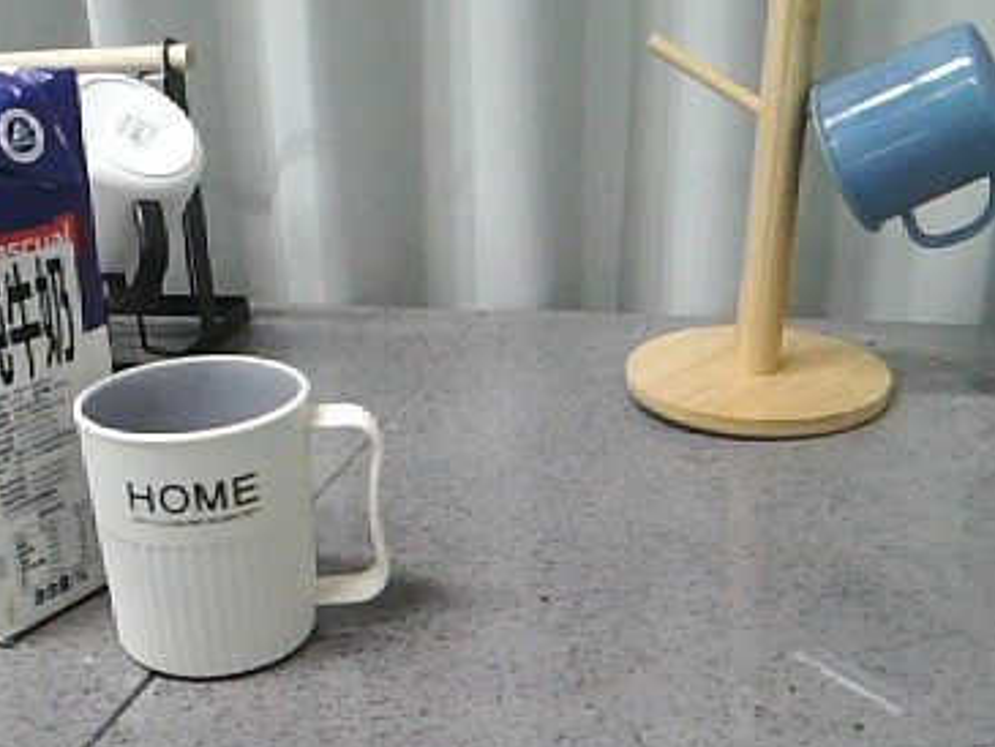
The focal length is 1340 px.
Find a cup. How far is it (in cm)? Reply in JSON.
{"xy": [194, 440], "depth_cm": 43.6}
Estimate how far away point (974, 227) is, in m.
0.610
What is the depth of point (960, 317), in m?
0.776
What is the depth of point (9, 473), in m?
0.489
